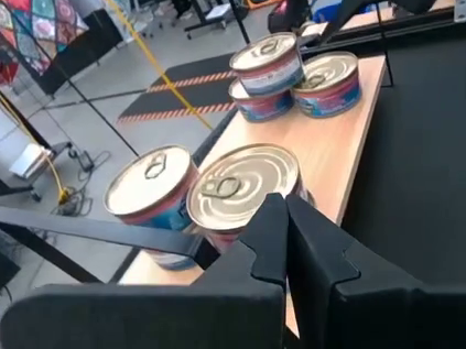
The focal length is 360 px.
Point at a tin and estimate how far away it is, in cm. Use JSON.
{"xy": [264, 64], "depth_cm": 42.5}
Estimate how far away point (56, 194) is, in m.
2.523
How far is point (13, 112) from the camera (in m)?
2.755
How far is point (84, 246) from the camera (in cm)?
195.8
